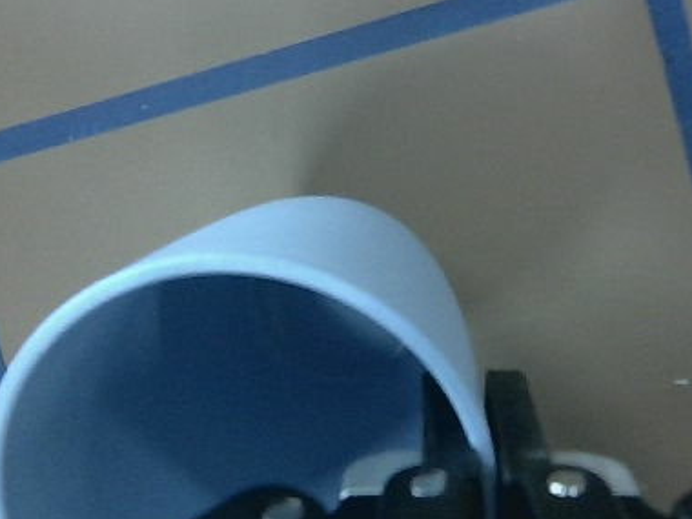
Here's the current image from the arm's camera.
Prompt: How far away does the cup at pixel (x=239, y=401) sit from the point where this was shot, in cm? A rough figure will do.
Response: 22cm

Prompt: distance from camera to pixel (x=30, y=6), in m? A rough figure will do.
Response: 0.27m

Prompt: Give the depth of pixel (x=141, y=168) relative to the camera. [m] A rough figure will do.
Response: 0.27m

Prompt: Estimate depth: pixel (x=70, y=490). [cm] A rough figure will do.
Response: 15cm

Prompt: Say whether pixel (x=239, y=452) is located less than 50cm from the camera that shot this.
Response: yes

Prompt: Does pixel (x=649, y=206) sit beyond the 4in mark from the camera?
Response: yes

